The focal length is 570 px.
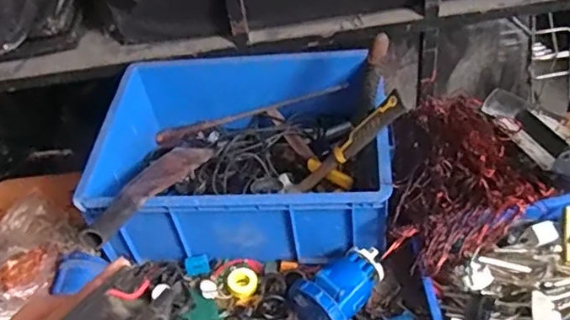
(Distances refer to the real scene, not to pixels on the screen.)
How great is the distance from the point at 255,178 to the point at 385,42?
1.068 feet

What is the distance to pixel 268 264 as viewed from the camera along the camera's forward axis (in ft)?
3.103

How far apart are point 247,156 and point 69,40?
0.431m

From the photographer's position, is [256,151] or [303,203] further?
[256,151]

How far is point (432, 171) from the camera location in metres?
0.824

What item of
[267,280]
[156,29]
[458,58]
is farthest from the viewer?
[458,58]

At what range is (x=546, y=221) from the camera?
0.859 metres

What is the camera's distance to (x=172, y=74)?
113.3 centimetres

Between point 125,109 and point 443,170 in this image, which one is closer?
point 443,170

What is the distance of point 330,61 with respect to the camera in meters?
1.088

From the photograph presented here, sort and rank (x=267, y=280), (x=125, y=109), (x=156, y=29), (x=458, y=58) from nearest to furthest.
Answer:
(x=267, y=280) → (x=125, y=109) → (x=156, y=29) → (x=458, y=58)

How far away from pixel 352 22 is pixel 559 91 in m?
0.721

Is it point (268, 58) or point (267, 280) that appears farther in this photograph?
point (268, 58)

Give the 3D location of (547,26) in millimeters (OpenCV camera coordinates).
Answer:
(674, -343, 1464)

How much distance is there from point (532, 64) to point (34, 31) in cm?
118.8

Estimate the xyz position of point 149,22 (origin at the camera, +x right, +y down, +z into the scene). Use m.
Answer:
(-0.264, -0.269, 1.125)

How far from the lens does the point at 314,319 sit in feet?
2.921

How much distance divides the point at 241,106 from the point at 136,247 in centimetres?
36.4

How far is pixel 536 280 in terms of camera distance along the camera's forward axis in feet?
2.666

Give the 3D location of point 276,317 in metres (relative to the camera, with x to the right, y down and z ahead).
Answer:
(-0.014, 0.243, 0.891)

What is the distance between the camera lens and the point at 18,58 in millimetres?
1121

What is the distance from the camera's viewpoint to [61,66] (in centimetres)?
116.2

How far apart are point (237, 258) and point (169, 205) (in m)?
0.167
